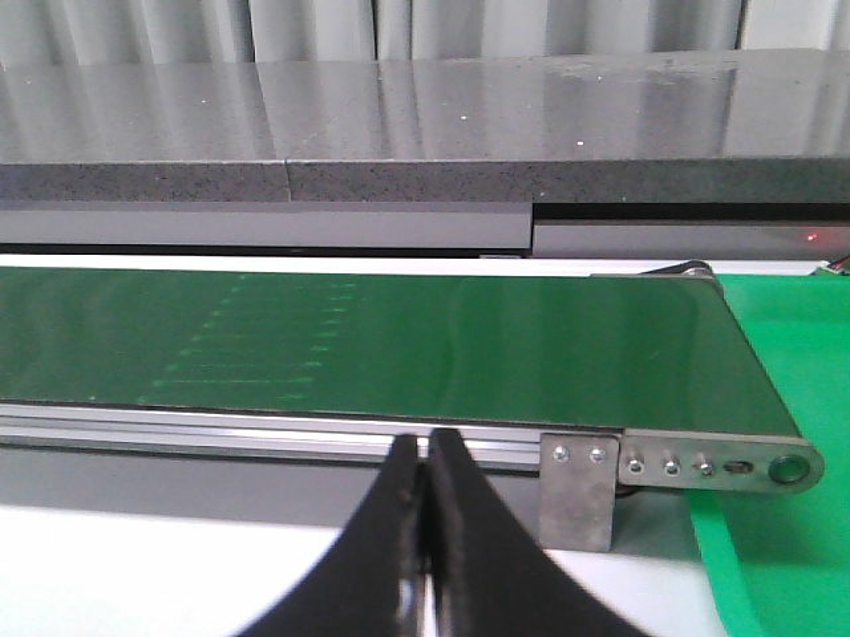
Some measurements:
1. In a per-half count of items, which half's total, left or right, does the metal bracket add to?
right
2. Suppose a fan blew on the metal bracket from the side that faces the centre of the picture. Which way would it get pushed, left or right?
right
